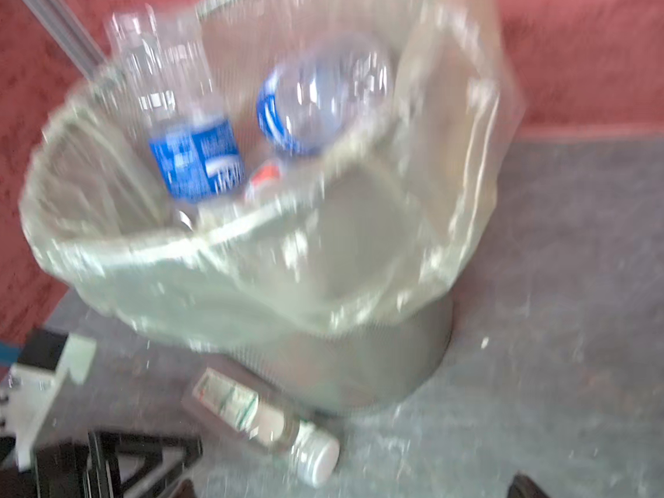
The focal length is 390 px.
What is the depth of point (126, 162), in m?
0.30
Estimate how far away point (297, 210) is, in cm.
15.2
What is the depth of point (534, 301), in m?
0.40
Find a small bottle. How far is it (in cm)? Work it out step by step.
Pixel: (254, 414)
Edges: (198, 377), (334, 466)
Span in the image = √((334 - 198)² + (466 - 377)²) = 163 px
True span ≈ 16.0 cm
Distance from the camera = focal length × true span / span in the image = 390 × 16.0 / 163 = 38.3 cm
